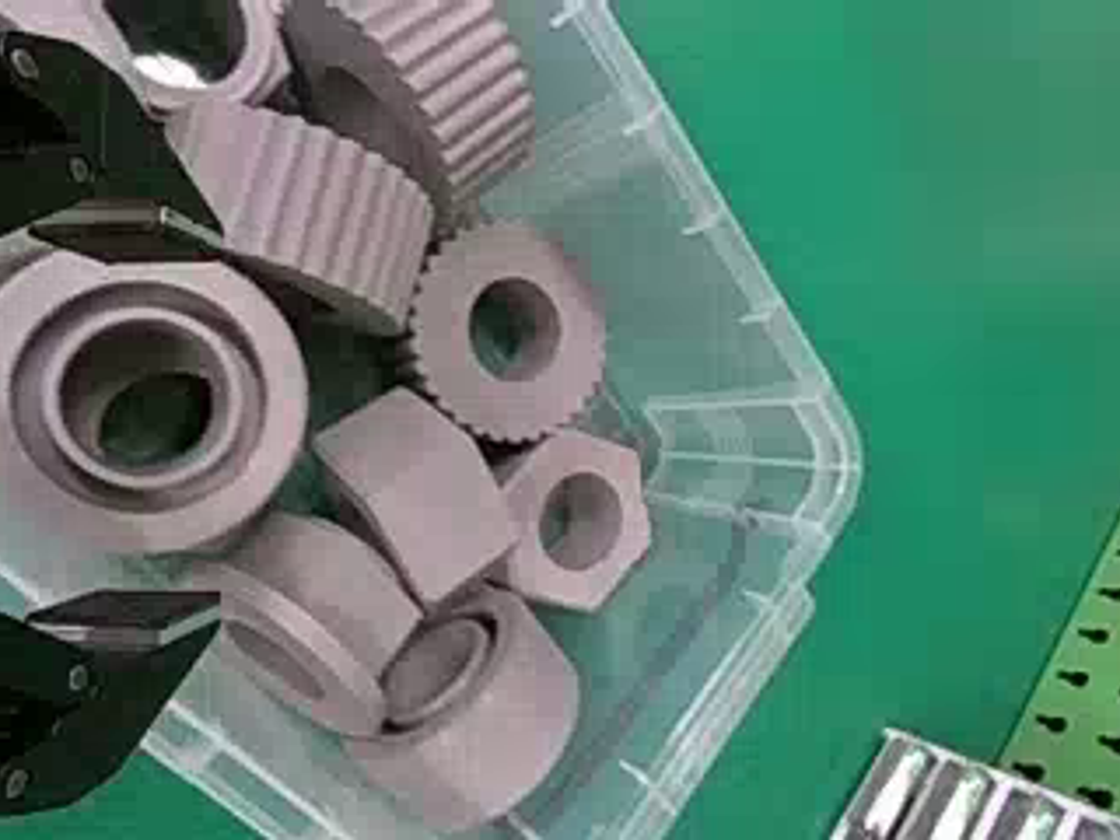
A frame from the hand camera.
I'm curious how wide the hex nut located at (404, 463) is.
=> 2.0 in
